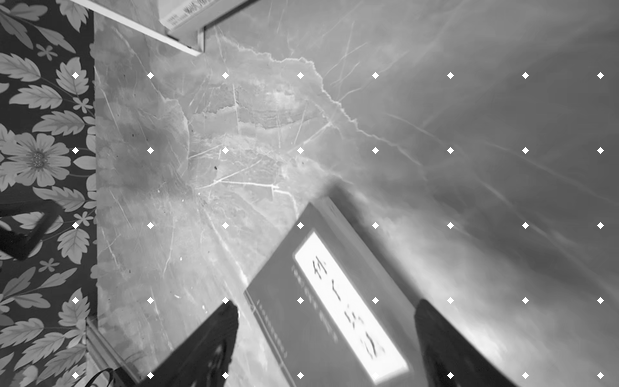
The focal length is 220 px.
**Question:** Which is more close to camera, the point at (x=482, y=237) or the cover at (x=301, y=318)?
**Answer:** Of the point at (x=482, y=237) and the cover at (x=301, y=318), the camera is closer to the point at (x=482, y=237).

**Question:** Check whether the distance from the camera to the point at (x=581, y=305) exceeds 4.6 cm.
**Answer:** Yes.

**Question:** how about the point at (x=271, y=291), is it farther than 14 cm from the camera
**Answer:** Yes.

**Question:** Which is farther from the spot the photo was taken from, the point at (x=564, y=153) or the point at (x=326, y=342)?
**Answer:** Ranking the point at (x=564, y=153) and the point at (x=326, y=342) by depth, the farther comes out as the point at (x=326, y=342).

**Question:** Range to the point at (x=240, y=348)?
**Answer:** In this image, the depth of the point at (x=240, y=348) is roughly 23.3 cm.

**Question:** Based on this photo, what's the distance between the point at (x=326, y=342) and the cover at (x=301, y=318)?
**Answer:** Taking depth into account, the point at (x=326, y=342) and the cover at (x=301, y=318) are 2.5 cm apart.

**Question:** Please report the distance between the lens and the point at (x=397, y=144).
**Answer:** The distance between the camera and the point at (x=397, y=144) comes out to 14.5 cm.

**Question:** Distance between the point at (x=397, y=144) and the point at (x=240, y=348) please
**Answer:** As the crow flies, the point at (x=397, y=144) to the point at (x=240, y=348) is 25.1 cm.

